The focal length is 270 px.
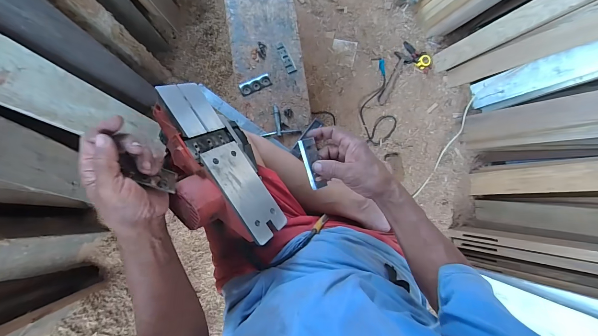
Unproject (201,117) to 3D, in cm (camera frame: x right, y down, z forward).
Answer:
(-15.7, -8.2, 44.2)

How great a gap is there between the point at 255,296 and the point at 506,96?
55.15 inches

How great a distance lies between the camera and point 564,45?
102.5cm

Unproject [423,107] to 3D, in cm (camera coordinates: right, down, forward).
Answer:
(62.0, -30.1, 135.8)

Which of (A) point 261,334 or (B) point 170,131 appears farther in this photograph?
(B) point 170,131

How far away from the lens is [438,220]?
51.68 inches

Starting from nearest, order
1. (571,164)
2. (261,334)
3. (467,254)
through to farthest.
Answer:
(261,334), (571,164), (467,254)

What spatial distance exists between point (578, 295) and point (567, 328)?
4.78 inches

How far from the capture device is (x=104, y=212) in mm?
302

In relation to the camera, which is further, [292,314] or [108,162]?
[292,314]

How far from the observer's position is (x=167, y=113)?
16.19 inches

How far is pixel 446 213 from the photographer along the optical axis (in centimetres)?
130.6

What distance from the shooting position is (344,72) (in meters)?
1.36

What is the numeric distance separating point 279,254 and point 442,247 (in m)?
0.27

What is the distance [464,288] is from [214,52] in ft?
3.85

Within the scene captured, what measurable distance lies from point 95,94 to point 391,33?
128.5 centimetres

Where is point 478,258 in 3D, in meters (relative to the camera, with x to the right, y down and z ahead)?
(0.811, 0.409, 1.231)

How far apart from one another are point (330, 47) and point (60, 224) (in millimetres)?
1282

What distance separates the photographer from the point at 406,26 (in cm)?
138.3

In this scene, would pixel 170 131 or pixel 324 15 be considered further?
pixel 324 15

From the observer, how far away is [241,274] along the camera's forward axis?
489 mm

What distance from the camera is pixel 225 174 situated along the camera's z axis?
16.48 inches

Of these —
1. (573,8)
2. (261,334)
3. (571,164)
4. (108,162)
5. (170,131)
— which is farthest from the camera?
(571,164)
